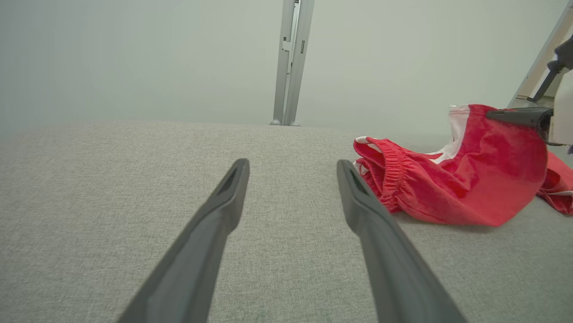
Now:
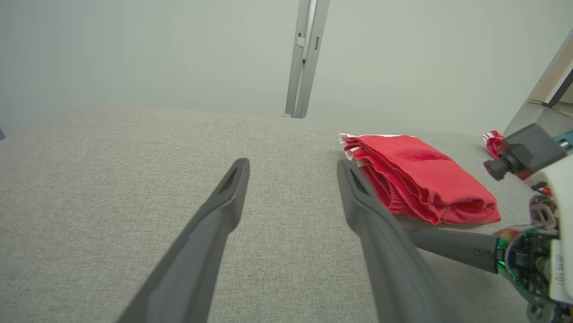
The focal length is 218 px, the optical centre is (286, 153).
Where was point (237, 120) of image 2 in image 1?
[219, 131]
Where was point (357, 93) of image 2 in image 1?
[346, 96]
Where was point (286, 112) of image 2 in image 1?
[275, 118]
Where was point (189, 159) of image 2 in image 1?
[163, 179]
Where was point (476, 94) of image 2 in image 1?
[464, 93]
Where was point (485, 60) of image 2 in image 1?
[472, 59]
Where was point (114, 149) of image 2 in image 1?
[82, 170]
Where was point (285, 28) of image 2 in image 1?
[270, 32]
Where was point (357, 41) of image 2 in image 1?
[344, 44]
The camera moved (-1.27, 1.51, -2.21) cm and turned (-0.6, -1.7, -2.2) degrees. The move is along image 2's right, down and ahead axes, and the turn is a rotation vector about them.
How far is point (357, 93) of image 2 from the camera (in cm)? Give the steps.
In image 1: (346, 96)
Lens distortion: small
Without the rotation = (346, 96) rotated by (0.6, 1.7, 2.2) degrees = (355, 96)
Shift in y = 96 - 93 = 3 px, too small to triangulate
Estimated depth ≈ 77.0 cm
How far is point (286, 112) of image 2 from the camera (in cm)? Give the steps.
In image 1: (275, 118)
Lens distortion: small
Without the rotation = (275, 118) rotated by (0.6, 1.7, 2.2) degrees = (283, 115)
Shift in x = 283 - 286 = -3 px, too small to triangulate
Estimated depth ≈ 79.3 cm
